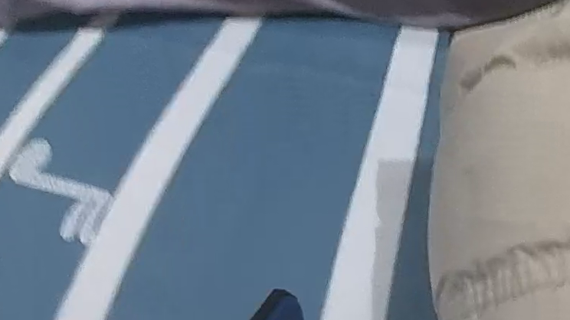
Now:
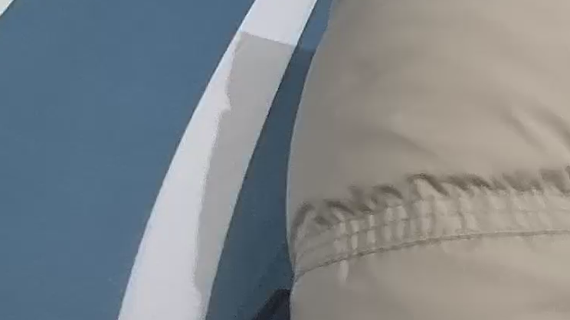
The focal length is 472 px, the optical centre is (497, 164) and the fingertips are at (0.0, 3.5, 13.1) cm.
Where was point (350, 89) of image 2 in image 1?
[461, 191]
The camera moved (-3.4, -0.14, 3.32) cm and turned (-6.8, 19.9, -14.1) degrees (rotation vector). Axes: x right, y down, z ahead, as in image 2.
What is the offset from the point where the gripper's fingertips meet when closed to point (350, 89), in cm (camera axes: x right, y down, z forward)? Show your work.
Same point in image 1: (461, 191)
Lens distortion: too large to triangulate
Depth ≈ 11.1 cm
Right of the camera = (x - centre x) × depth / focal length = (350 - 497) × 11.1 / 472 = -3.5 cm
Down from the camera = (y - centre y) × depth / focal length = (89 - 164) × 11.1 / 472 = -1.8 cm
Offset = (right, down, depth) - fingertips = (-3.5, -1.8, 11.1) - (0.0, 3.5, 13.1) = (-3.5, -5.3, -2.0) cm
Would closing now pinch that exact spot? no
